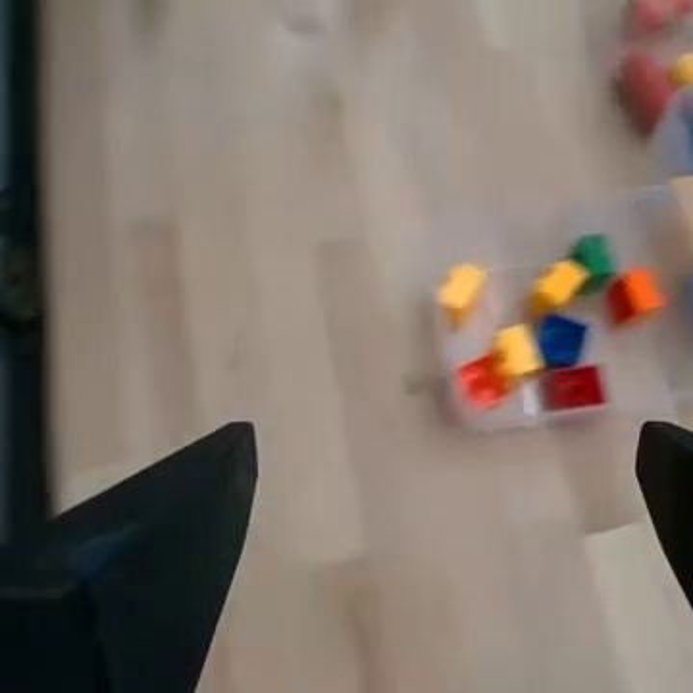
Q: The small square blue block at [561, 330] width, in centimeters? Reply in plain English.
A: To fit around the small square blue block at [561, 330], the fingers should spread 3.1 cm.
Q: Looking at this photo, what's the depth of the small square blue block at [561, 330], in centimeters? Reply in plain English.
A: The small square blue block at [561, 330] has a depth from the camera of 43.1 cm.
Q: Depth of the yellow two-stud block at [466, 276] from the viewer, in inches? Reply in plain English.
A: The distance between the lens and the yellow two-stud block at [466, 276] is 17.0 in.
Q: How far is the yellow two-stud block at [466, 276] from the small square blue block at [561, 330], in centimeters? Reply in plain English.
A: As the crow flies, the yellow two-stud block at [466, 276] to the small square blue block at [561, 330] is 7.5 cm.
